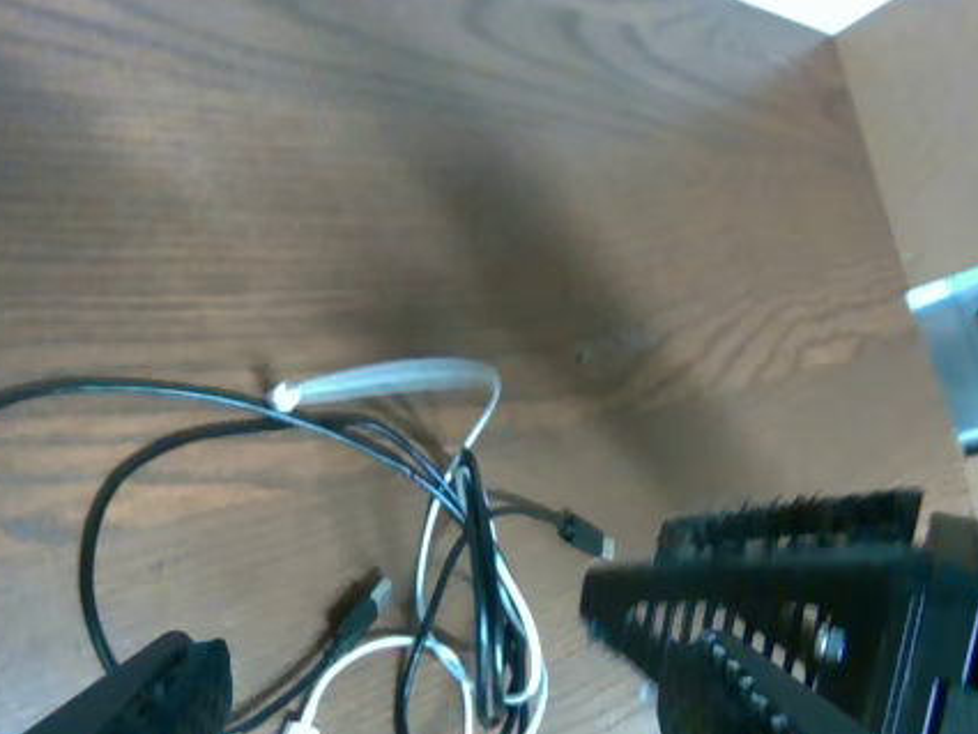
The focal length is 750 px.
### Is the small plug @ column 581, row 534 found on the right side of the jaws from the camera's view?
(a) Yes (b) No
(a)

### Still short of the small plug @ column 581, row 534 after the jaws advance 20 centimetres straight ahead?
(a) Yes (b) No
(a)

